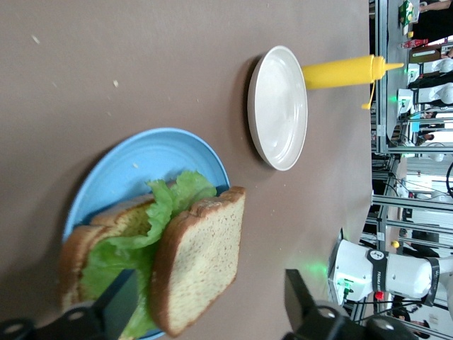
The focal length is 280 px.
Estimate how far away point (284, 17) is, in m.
0.50
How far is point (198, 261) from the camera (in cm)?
23.4
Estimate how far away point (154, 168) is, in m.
0.27
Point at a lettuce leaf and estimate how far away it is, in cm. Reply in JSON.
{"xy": [115, 254], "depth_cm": 19.5}
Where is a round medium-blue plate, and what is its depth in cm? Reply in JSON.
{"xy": [158, 154], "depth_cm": 27.0}
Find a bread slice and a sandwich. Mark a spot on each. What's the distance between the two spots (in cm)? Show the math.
Bread slice: pixel (197, 255), depth: about 23.1 cm
Sandwich: pixel (175, 234), depth: about 21.3 cm
Difference in the image plane: about 2.7 cm
Depth difference = 23.1 - 21.3 = 1.8 cm
Total distance = sqrt(difference in the image plane^2 + depth difference^2) = sqrt(2.7^2 + 1.8^2) = 3.2 cm
